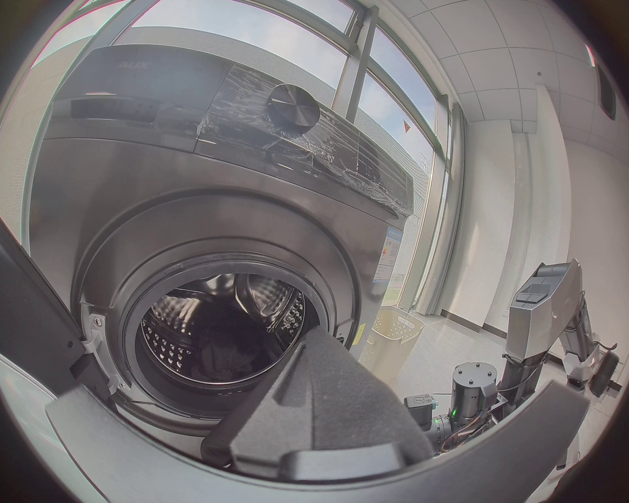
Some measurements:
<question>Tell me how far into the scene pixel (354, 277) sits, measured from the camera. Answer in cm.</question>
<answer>28.3cm</answer>
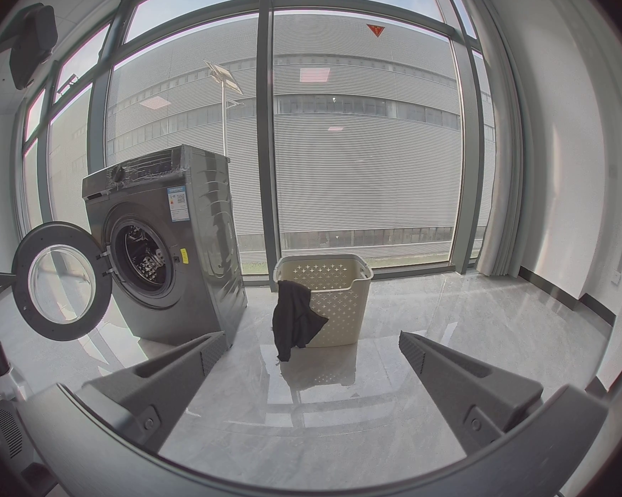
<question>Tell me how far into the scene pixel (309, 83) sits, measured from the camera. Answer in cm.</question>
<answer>88.8cm</answer>
